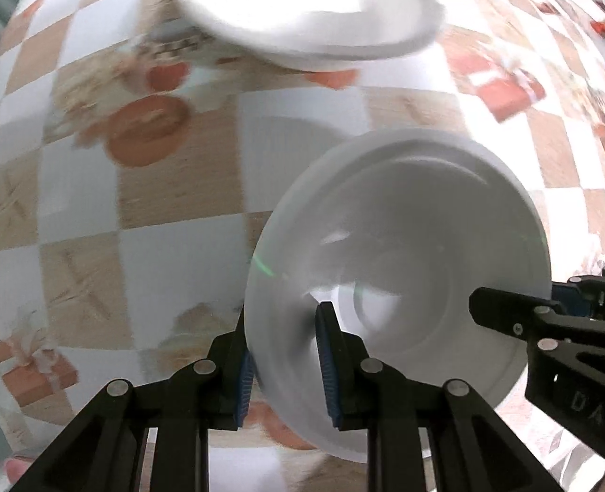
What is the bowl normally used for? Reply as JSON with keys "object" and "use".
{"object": "bowl", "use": "holding or serving food"}
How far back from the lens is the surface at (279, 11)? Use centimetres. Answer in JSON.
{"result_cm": 13}
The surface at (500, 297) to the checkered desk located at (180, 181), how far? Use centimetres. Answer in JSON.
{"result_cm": 16}
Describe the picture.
A black robotic gripper has one finger inside a tilted white bowl and another outside its rim, above a tan and white checkered surface printed with gift boxes, with another white dish at the top and more black gripper-like hardware at the right.
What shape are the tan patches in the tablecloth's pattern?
Mostly squares
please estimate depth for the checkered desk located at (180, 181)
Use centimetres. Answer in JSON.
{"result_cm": 13}
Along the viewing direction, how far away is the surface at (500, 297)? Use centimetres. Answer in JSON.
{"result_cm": 10}
